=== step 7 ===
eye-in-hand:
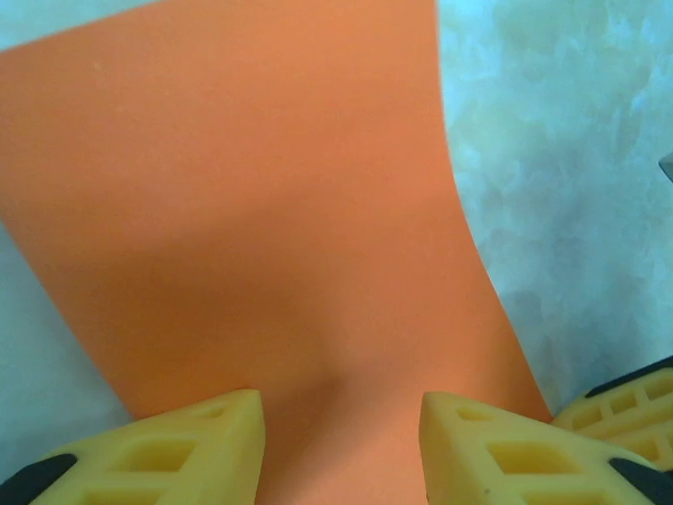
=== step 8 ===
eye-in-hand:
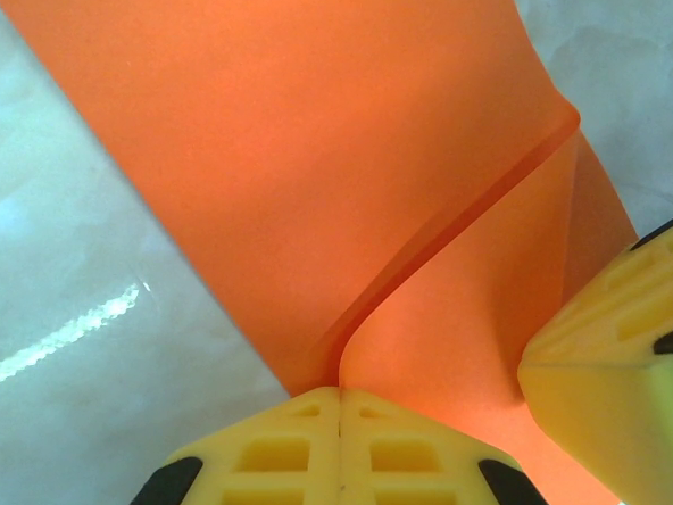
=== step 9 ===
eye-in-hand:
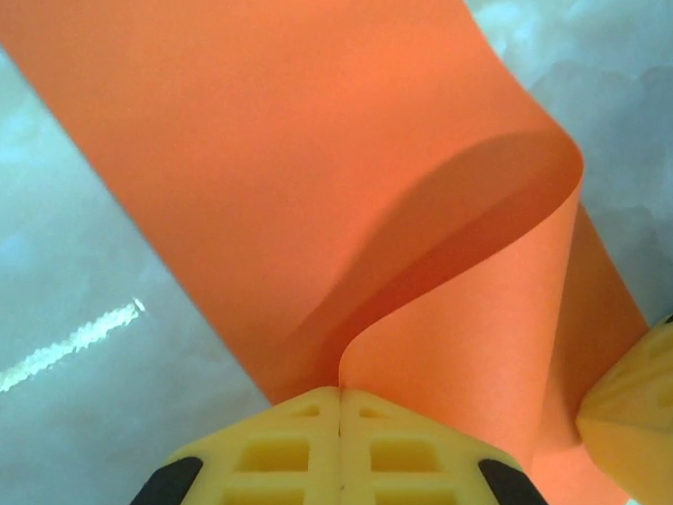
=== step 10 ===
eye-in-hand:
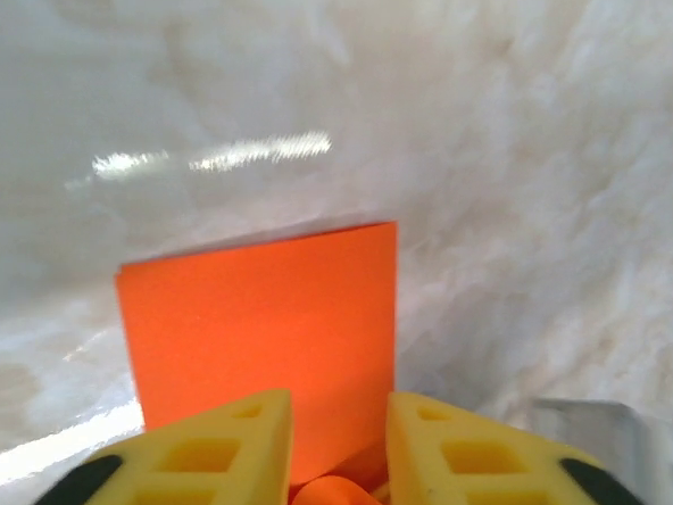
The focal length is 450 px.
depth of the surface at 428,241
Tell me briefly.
Close to 0.182 m.

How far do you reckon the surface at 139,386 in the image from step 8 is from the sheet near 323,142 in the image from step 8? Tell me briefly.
Close to 0.061 m.

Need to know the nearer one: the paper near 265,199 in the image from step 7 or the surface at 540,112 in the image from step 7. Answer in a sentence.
The paper near 265,199 in the image from step 7 is the nearer one.

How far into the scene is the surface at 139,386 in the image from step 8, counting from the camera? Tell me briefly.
0.086 m or so.

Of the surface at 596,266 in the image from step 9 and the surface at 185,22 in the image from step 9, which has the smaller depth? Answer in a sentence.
The surface at 185,22 in the image from step 9 is nearer the lens.

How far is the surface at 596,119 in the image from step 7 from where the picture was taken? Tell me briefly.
Roughly 0.168 m from the viewpoint.

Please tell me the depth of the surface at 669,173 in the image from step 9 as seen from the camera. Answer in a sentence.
It's 0.131 m away.

